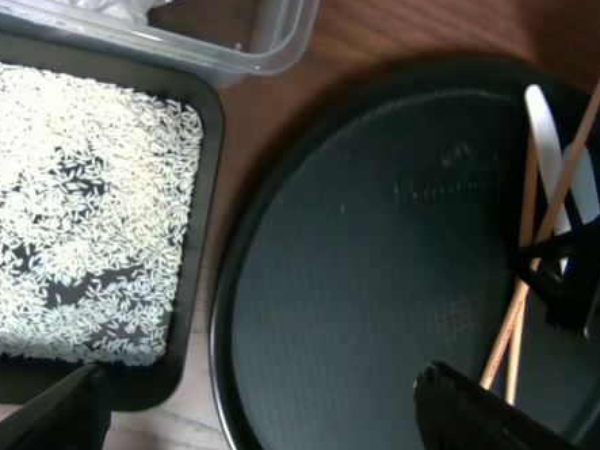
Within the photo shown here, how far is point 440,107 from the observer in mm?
304

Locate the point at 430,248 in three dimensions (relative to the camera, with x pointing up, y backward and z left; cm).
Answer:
(-1.7, -31.6, -9.0)

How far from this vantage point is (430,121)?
30.3 centimetres

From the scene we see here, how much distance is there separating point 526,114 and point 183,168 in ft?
0.794

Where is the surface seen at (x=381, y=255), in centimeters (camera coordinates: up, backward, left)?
(-2.1, -30.6, -5.5)

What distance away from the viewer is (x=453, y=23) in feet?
1.004

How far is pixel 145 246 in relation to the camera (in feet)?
0.859

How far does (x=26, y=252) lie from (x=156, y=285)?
7.7 cm

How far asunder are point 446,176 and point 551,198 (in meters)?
0.080

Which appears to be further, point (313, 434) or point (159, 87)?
point (313, 434)

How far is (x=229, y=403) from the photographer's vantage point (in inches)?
11.07

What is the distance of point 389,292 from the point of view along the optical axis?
0.312 meters

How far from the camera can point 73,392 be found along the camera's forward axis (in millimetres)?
78

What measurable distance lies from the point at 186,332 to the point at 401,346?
0.153 m

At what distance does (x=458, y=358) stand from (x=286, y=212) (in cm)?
17.4

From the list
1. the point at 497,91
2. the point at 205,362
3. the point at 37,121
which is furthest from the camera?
the point at 497,91

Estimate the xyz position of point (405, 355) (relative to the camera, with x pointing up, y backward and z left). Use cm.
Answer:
(-9.4, -32.2, -7.5)

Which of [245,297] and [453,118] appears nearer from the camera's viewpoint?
[245,297]

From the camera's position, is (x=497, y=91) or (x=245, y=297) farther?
(x=497, y=91)

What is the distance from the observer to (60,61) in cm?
23.3

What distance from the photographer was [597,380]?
376mm

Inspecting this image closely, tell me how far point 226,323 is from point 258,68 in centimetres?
16.2

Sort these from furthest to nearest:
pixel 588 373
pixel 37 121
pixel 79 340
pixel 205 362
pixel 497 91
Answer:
pixel 588 373, pixel 497 91, pixel 205 362, pixel 79 340, pixel 37 121
